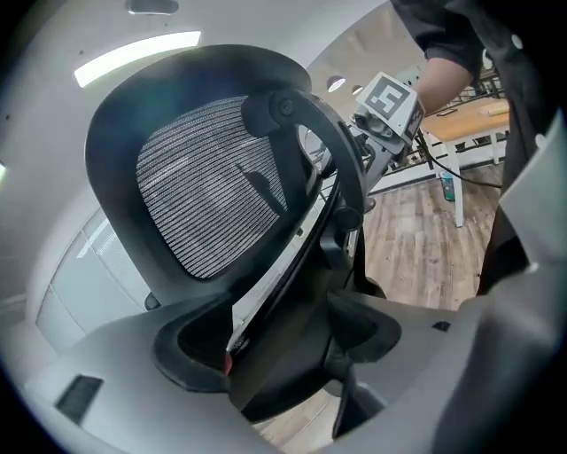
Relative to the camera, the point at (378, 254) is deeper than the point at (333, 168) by 79 cm.
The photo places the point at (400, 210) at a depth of 118 cm.
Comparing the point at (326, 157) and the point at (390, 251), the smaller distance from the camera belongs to the point at (326, 157).
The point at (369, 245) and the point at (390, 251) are 23 cm apart.
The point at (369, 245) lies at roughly 118 cm from the camera.
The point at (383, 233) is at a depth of 116 cm.
